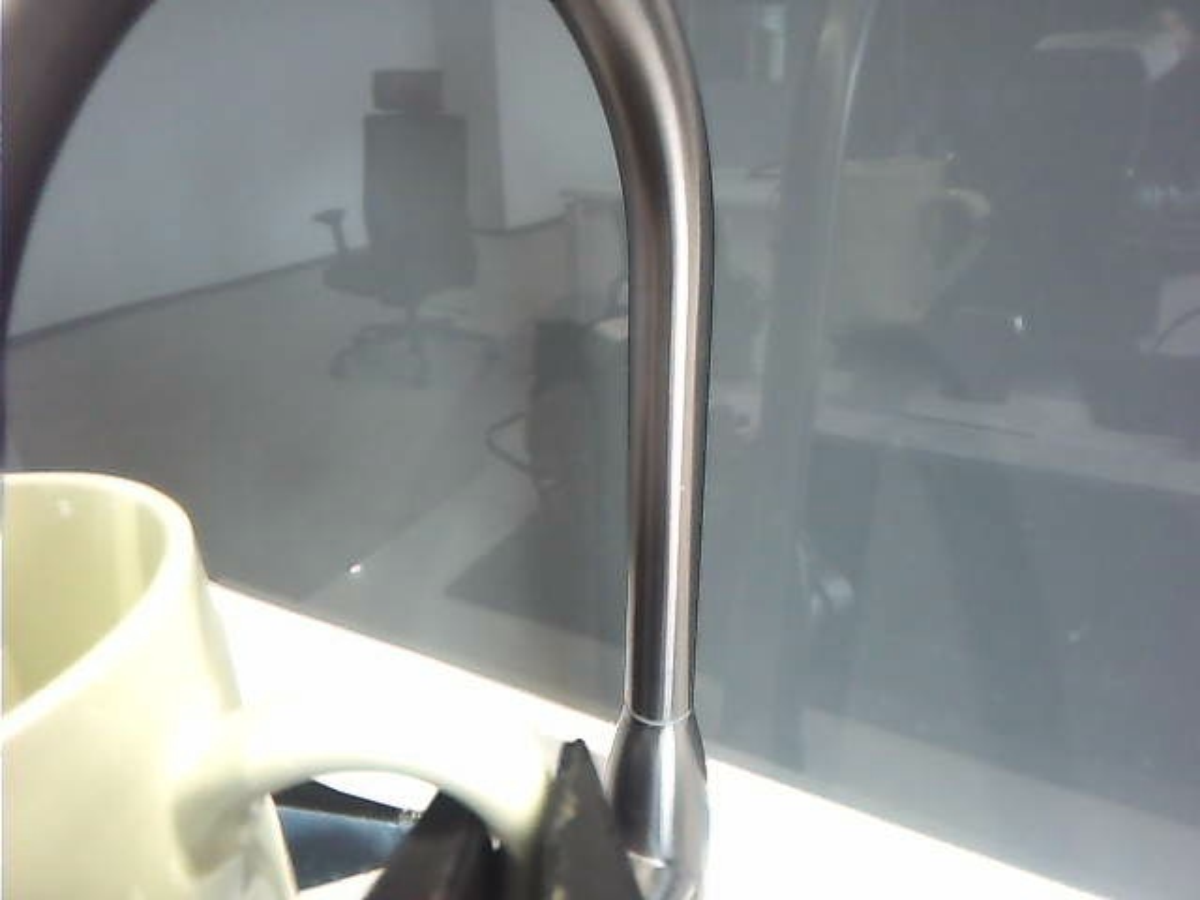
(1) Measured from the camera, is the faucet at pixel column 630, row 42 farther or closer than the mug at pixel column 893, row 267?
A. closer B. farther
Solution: A
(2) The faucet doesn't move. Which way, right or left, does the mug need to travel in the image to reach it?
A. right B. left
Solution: B
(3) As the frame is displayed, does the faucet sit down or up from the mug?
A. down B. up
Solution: B
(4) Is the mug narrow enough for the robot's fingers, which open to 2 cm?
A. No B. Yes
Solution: A
